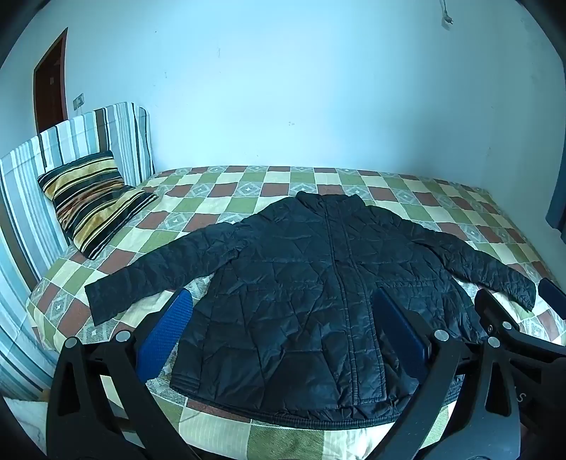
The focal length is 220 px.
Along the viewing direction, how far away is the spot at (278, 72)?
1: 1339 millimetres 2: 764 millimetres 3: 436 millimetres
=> 2
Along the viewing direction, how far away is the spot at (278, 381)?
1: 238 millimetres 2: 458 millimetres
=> 1
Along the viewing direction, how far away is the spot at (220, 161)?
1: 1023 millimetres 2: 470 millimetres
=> 1
